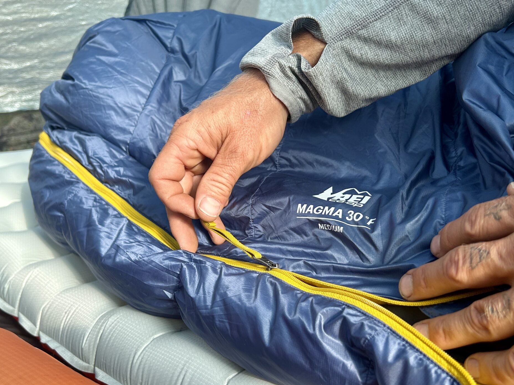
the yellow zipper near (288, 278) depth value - 0.595 m.
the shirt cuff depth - 0.642 m.
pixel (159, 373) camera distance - 0.625 m.
